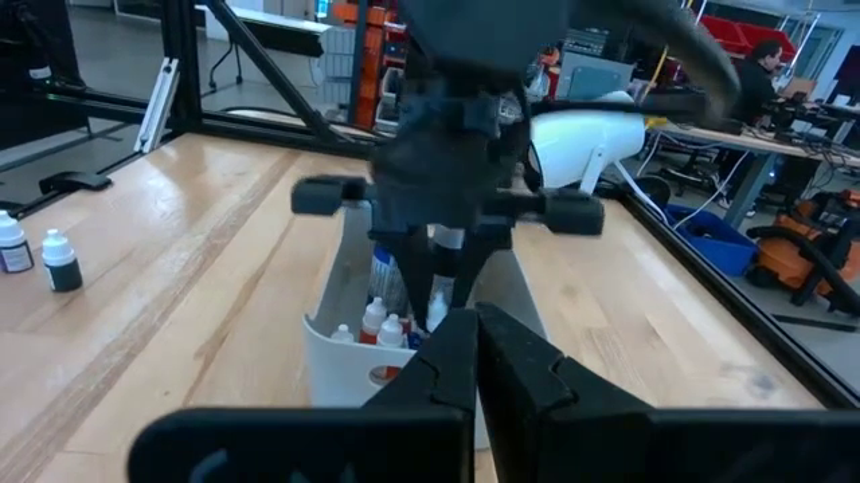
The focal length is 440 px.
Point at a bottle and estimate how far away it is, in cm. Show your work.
Pixel: (16, 255)
Edges: (16, 220), (16, 271)
Size in pixels = 271 − 220 = 51 px
Real size ≈ 4.1 cm
Depth = focal length × real size / size in pixels = 440 × 4.1 / 51 = 35.4 cm
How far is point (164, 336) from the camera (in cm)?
31.0
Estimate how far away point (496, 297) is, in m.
0.364
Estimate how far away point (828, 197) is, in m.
2.369
